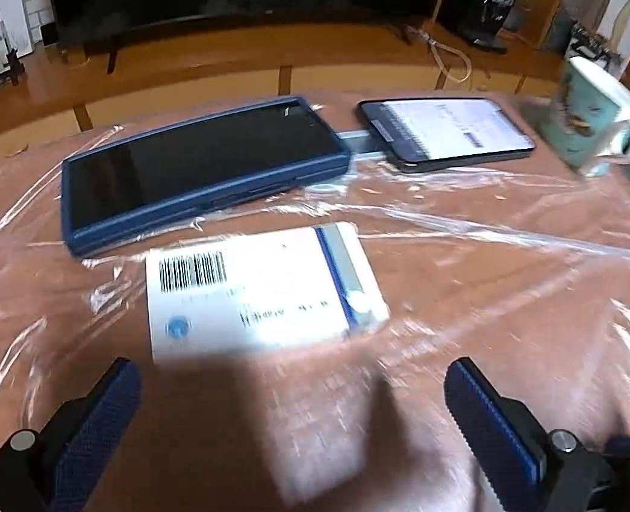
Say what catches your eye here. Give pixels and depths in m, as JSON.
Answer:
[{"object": "teal mug", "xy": [589, 123], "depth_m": 0.233}, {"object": "lit phone", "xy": [445, 131], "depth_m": 0.243}, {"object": "barcode", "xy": [193, 273], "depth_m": 0.146}, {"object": "plastic-wrapped wooden table", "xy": [505, 291], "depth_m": 0.183}, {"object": "blue-cased tablet", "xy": [205, 170], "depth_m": 0.177}]

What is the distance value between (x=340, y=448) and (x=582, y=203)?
265 mm

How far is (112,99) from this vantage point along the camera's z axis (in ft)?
2.645

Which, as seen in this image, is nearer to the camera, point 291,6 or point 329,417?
point 329,417

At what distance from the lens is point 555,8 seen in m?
1.253

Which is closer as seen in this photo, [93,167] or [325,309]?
[325,309]

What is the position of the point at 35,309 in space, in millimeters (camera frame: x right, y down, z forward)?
(-133, 25, 139)

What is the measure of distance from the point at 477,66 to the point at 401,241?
1.297 m

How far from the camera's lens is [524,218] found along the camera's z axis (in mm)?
217

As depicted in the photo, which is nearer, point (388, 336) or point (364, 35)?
point (388, 336)

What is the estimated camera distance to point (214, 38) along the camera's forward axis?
93.1 cm

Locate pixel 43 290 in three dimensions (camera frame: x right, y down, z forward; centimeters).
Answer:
(-13.2, 1.6, 14.4)

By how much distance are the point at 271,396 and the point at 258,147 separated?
0.126m

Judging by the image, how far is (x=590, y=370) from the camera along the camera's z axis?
162 millimetres

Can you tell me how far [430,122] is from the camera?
246 mm

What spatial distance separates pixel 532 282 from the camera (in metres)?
0.189

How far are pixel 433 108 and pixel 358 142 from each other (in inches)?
3.23

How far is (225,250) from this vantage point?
154mm
